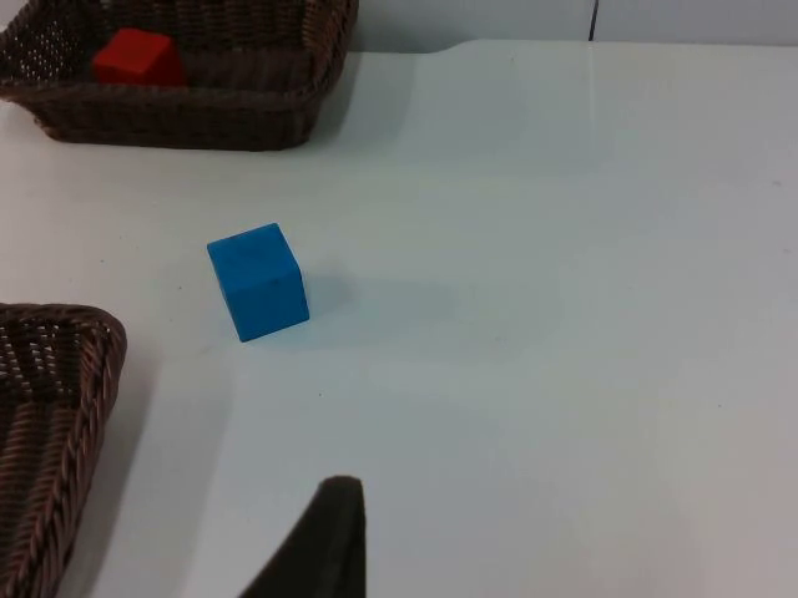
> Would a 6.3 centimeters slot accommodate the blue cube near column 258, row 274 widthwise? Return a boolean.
True
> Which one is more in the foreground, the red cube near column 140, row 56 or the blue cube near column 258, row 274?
blue cube
